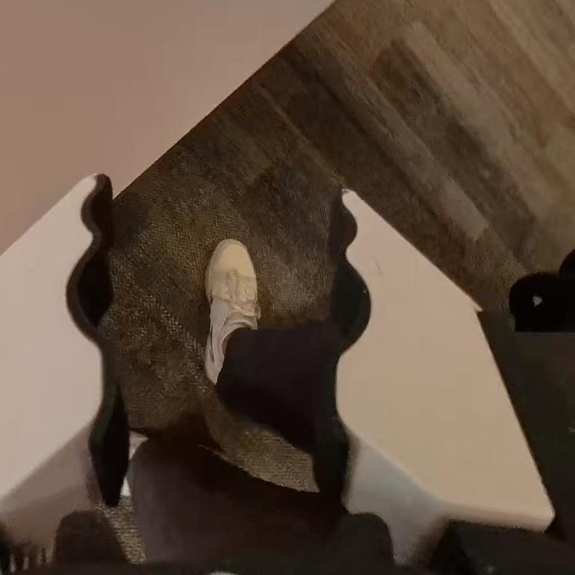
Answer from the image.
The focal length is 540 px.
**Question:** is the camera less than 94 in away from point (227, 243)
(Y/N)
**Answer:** Y

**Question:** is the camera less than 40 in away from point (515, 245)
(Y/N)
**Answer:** N

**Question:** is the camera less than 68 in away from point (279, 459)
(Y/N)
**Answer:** Y

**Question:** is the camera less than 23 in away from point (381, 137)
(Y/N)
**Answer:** N

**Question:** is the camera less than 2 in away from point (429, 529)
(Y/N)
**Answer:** N

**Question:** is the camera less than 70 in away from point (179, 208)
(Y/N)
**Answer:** Y

